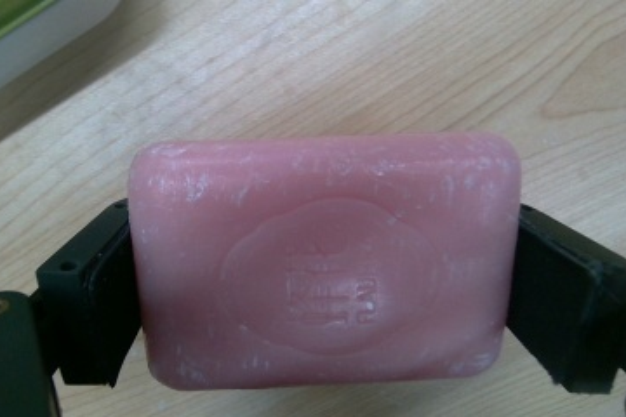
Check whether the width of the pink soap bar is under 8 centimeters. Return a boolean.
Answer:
true
